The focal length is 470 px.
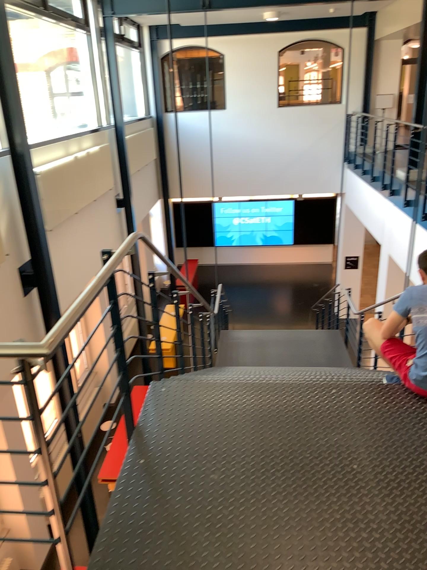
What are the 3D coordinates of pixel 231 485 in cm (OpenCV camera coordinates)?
(8, 90, 207)

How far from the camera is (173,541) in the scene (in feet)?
5.97

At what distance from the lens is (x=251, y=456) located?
2.24 meters

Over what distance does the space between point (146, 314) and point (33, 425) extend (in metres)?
1.75

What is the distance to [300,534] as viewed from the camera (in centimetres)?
183

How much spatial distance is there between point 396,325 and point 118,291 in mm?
1572

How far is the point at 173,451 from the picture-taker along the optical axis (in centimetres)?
228

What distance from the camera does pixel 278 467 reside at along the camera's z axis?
85.0 inches

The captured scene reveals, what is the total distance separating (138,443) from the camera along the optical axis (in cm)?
236

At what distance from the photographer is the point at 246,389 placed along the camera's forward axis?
2754 millimetres

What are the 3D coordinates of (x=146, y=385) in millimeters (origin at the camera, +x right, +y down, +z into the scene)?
(-414, 669, 2975)

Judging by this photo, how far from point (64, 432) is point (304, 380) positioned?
1564 millimetres

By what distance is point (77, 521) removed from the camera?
71.1 inches

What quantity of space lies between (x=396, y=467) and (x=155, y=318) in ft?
6.20

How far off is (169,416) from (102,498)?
0.60 m

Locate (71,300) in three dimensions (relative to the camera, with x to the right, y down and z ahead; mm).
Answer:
(-570, 88, 1905)

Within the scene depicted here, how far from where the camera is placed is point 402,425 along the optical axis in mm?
2383

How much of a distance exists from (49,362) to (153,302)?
1776 mm
